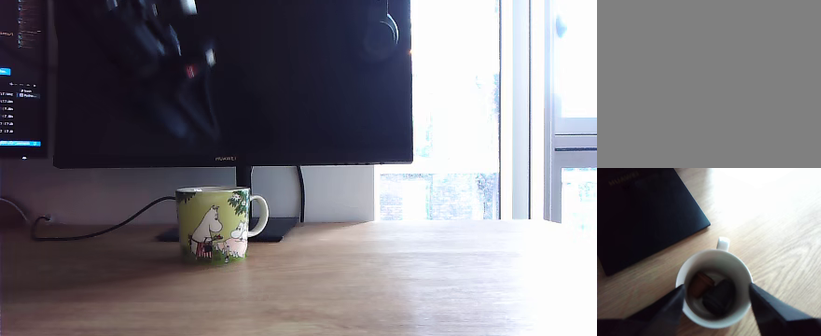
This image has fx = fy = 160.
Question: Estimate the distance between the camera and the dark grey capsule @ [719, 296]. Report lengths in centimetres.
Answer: Its depth is about 20.6 centimetres.

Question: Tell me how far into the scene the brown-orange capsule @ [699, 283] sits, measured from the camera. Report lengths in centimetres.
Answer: 21.7 centimetres.

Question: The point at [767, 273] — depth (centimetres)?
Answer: It's 25.6 centimetres away.

